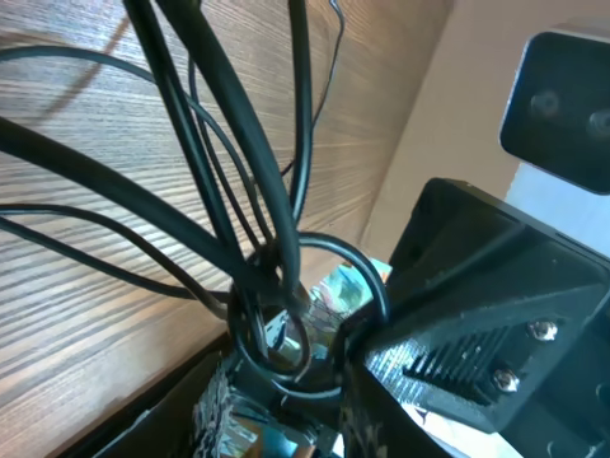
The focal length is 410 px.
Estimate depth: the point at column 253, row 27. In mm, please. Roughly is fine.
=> The depth at the point at column 253, row 27 is 287 mm.
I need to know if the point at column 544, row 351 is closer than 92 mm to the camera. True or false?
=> false
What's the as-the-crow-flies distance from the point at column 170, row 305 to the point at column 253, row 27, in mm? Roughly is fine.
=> From the point at column 170, row 305 to the point at column 253, row 27 it is 230 mm.
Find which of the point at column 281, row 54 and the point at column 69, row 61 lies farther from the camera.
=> Of the point at column 281, row 54 and the point at column 69, row 61, the one sitting further away is the point at column 281, row 54.
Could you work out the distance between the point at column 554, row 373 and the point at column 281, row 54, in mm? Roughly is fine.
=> Taking depth into account, the point at column 554, row 373 and the point at column 281, row 54 are 290 mm apart.
